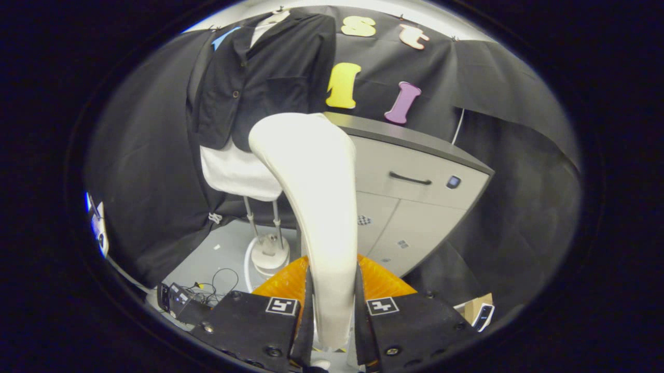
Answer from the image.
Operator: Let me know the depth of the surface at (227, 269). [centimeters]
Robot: The surface at (227, 269) lies at roughly 92.0 cm from the camera.
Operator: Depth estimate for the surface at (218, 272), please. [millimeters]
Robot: The depth of the surface at (218, 272) is 859 mm.
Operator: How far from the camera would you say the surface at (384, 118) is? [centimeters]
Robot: The surface at (384, 118) appears at a camera distance of 82.7 cm.
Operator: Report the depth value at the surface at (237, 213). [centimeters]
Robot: The surface at (237, 213) appears at a camera distance of 140.9 cm.
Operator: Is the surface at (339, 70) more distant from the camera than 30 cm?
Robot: yep
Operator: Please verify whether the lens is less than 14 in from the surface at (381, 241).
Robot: nope
